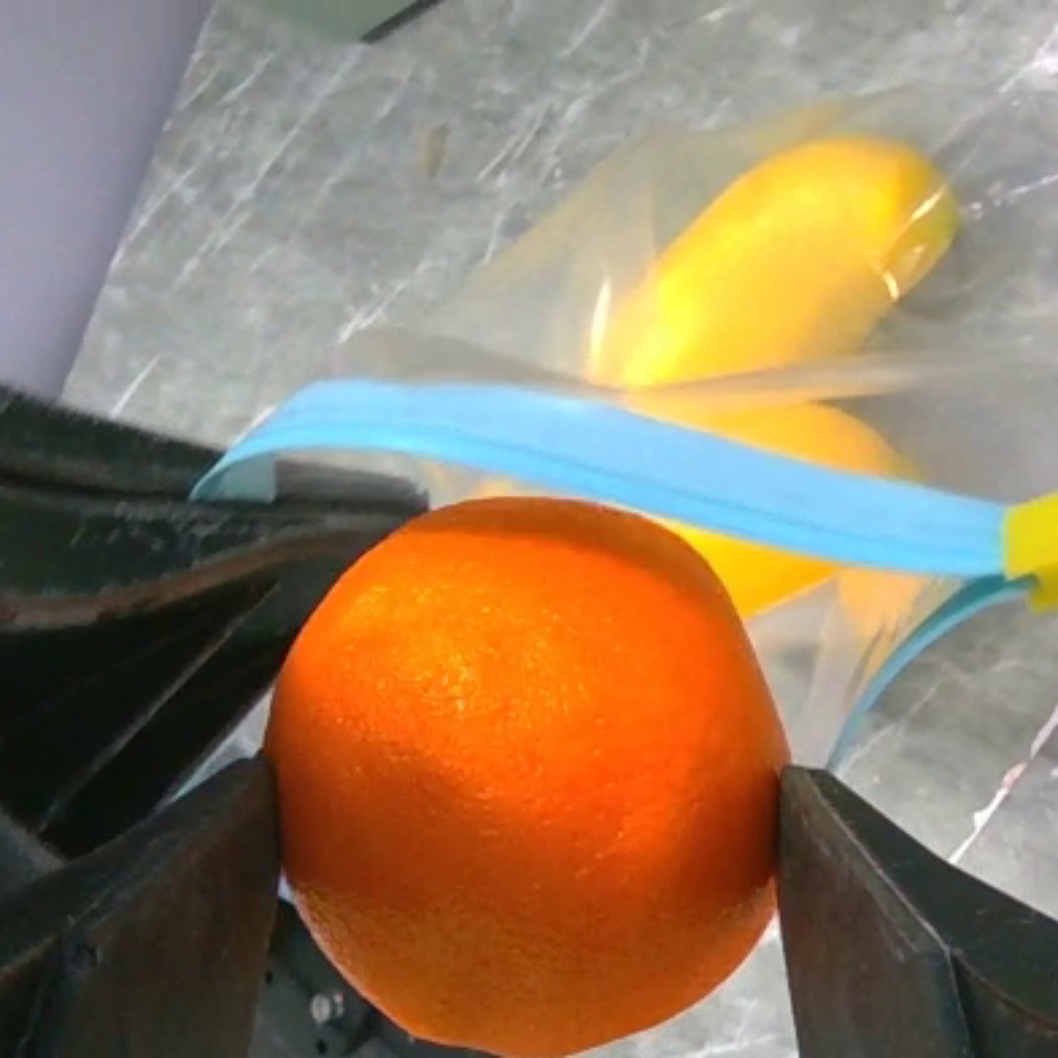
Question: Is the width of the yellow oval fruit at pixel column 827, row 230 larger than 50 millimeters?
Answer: Yes

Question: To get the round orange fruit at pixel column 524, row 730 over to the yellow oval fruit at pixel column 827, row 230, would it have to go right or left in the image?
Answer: Right

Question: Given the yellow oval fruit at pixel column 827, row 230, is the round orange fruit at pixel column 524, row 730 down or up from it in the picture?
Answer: Down

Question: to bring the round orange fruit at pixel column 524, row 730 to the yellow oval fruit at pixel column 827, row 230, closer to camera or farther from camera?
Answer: Farther

